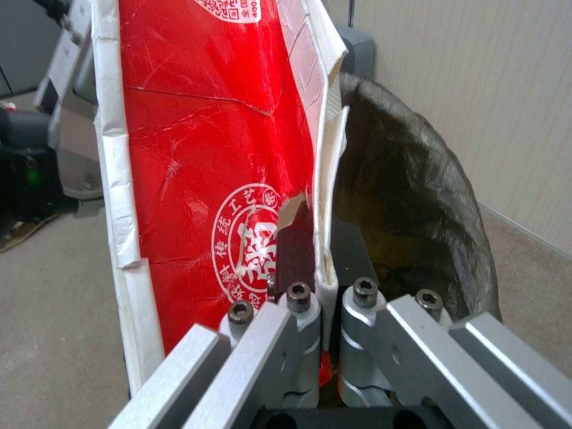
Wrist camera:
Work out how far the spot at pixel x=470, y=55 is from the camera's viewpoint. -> 0.771 metres or so.
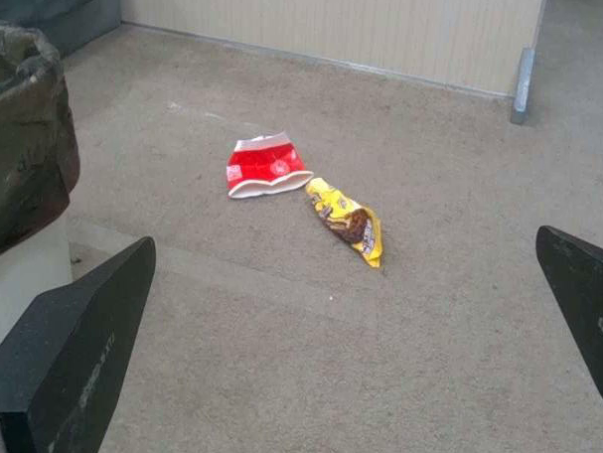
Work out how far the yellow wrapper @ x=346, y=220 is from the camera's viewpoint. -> 0.851 metres or so.
